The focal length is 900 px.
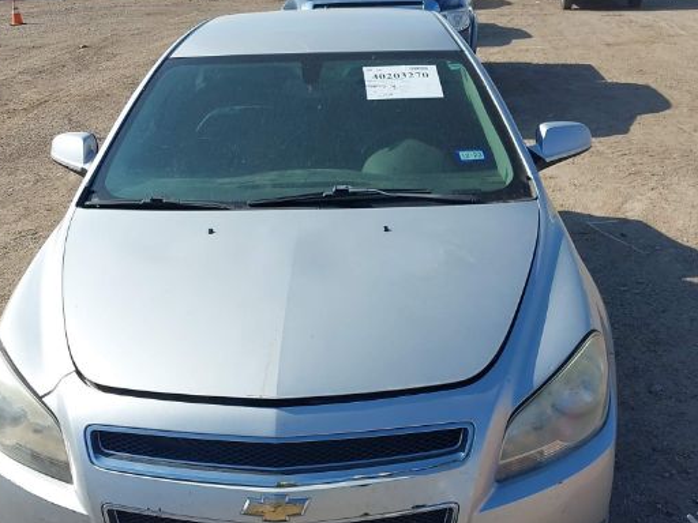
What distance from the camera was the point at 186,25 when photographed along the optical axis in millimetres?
20209

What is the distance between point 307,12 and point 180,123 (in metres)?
1.25

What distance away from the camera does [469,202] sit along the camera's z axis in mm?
3227

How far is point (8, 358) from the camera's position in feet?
8.43

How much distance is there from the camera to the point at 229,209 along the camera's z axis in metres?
3.19

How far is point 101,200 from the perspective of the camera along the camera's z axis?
330 cm

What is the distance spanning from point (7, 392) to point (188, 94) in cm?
176

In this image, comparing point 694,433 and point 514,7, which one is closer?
point 694,433

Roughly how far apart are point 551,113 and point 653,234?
4125 mm

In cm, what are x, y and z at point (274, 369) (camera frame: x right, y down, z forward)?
(-19, 28, 232)

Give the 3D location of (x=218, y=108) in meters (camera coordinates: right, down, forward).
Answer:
(-0.54, -0.64, 3.75)

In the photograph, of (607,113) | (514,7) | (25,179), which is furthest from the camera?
(514,7)

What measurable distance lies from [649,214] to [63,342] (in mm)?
5067

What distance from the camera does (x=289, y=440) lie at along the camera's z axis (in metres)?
2.16

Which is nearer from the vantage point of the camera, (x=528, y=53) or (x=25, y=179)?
(x=25, y=179)

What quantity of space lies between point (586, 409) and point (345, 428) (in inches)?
28.4

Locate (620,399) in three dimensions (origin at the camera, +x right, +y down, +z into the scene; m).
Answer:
(1.19, 0.61, 4.01)

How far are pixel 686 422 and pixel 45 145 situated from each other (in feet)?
23.4

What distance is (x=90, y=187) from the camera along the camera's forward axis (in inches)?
133

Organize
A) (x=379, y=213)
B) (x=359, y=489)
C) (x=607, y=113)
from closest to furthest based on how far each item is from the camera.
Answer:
1. (x=359, y=489)
2. (x=379, y=213)
3. (x=607, y=113)

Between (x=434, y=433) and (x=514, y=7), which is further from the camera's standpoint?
(x=514, y=7)

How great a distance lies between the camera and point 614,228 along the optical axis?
249 inches

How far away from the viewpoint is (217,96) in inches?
150
